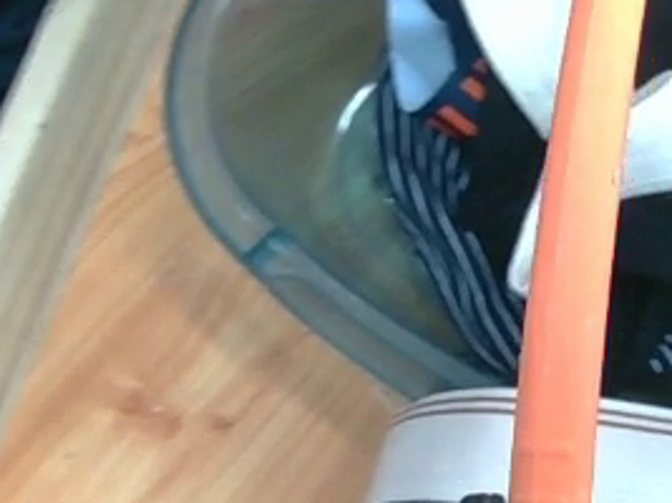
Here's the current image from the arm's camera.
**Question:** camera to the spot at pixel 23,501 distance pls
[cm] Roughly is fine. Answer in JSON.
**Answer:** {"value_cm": 44}

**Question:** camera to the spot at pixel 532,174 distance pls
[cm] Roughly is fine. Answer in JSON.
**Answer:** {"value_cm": 37}

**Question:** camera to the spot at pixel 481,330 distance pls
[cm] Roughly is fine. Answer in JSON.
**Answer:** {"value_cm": 39}

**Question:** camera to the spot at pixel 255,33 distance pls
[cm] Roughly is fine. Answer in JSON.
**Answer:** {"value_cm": 41}

